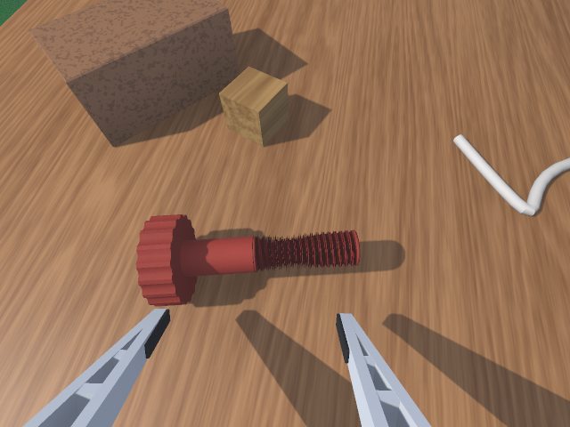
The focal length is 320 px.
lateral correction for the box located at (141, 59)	left
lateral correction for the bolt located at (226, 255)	left
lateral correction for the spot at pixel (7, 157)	left
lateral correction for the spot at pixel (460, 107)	right
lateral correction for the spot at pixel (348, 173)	right
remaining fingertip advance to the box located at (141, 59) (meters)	0.084
